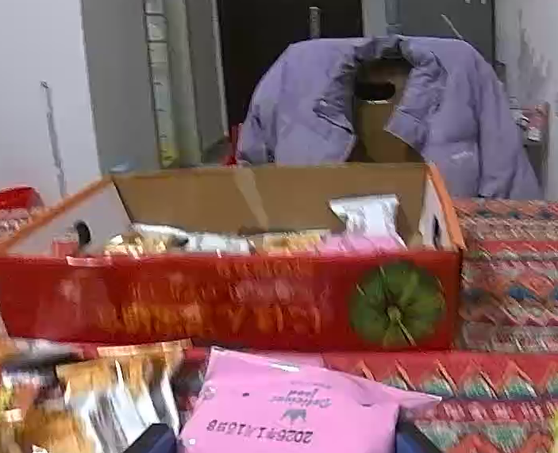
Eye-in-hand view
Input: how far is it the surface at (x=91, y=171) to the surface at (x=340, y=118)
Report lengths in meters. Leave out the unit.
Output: 2.003
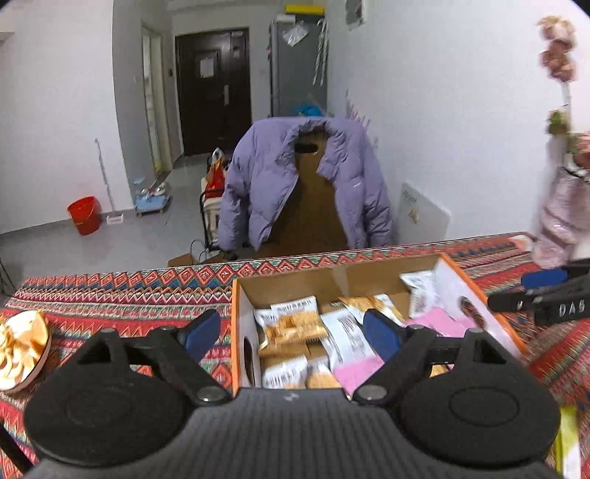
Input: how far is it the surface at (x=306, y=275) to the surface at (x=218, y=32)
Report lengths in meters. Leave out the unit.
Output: 4.499
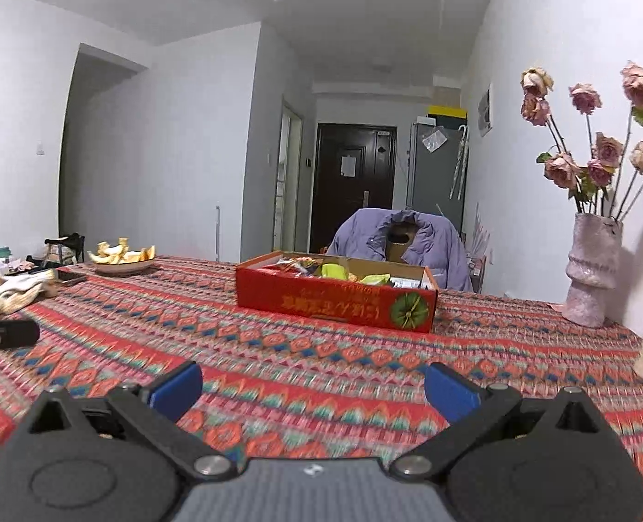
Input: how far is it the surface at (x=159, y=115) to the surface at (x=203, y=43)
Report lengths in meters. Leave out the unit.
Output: 0.888
